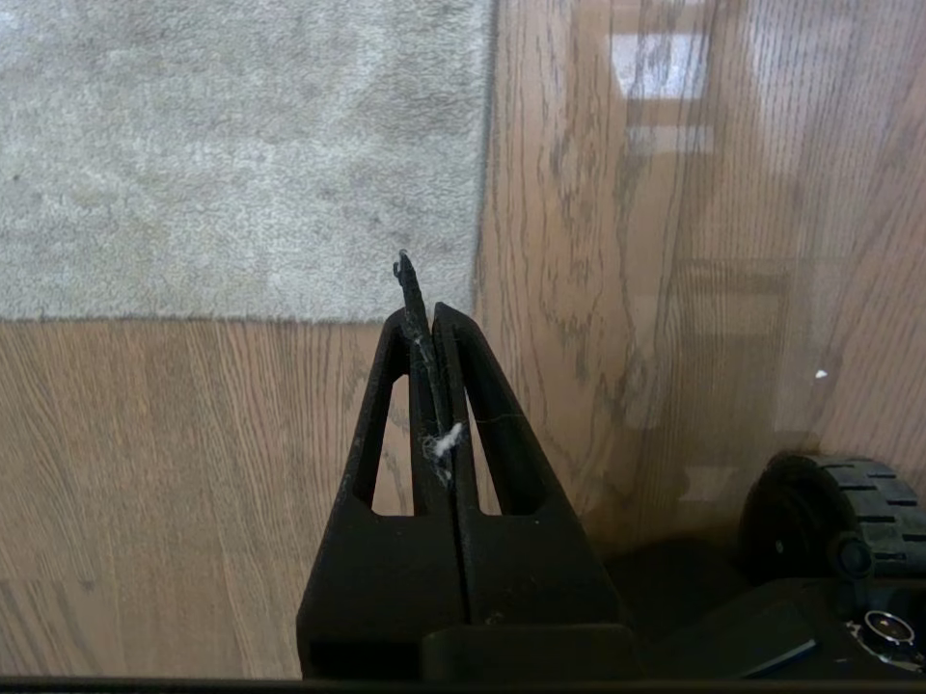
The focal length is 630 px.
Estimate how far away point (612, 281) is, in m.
0.477
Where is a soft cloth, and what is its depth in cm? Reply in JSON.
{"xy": [42, 157], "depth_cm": 44.5}
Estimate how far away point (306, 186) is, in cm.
44.0
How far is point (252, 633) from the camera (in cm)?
63.9
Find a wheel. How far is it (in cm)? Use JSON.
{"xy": [823, 497], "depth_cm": 45.8}
